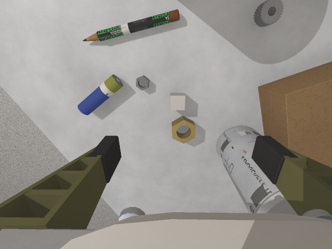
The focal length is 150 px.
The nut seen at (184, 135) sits 8.8 inches from the camera.
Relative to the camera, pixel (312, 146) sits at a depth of 7.0 inches.
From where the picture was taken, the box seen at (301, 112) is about 6.4 inches away.
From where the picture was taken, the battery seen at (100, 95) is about 7.5 inches away.
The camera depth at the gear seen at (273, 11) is 6.4 inches.
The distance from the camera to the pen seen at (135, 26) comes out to 6.6 inches.
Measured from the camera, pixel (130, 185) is 10.7 inches away.
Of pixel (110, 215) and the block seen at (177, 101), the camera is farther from pixel (110, 215).
